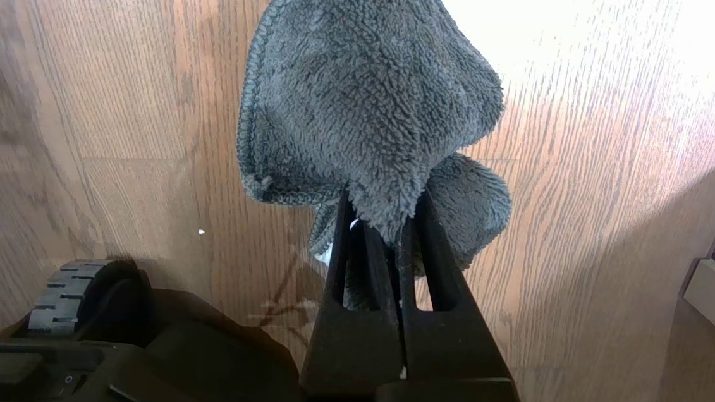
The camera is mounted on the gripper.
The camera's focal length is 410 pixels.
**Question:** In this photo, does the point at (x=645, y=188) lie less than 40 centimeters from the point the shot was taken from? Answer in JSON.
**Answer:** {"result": false}

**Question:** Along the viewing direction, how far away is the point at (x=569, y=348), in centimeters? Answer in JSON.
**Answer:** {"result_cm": 57.7}

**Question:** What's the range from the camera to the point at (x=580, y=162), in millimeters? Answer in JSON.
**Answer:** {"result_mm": 462}

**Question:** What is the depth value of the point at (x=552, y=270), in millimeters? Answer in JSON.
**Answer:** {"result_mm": 521}

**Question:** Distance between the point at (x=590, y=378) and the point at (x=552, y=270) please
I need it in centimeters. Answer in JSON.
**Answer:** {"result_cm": 21.2}

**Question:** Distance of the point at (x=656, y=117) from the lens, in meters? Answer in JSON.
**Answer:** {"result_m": 0.441}

